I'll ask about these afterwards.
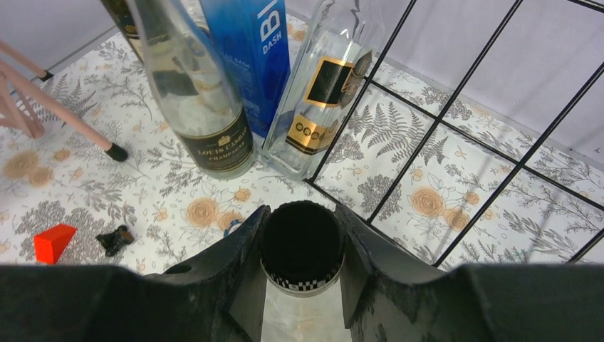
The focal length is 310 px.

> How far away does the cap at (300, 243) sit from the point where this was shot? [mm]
~115 millimetres
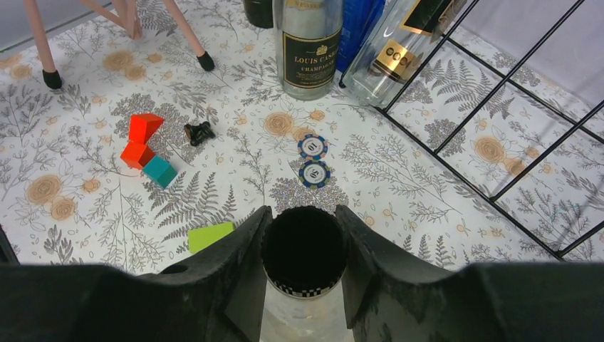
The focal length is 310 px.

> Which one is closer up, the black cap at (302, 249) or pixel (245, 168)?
the black cap at (302, 249)
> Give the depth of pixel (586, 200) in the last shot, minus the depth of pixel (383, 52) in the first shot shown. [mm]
61 millimetres
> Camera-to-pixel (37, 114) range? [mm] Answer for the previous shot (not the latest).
~473 millimetres
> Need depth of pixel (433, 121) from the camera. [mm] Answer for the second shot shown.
~435 millimetres
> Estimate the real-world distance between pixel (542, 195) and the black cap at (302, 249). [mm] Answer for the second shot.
~402 millimetres
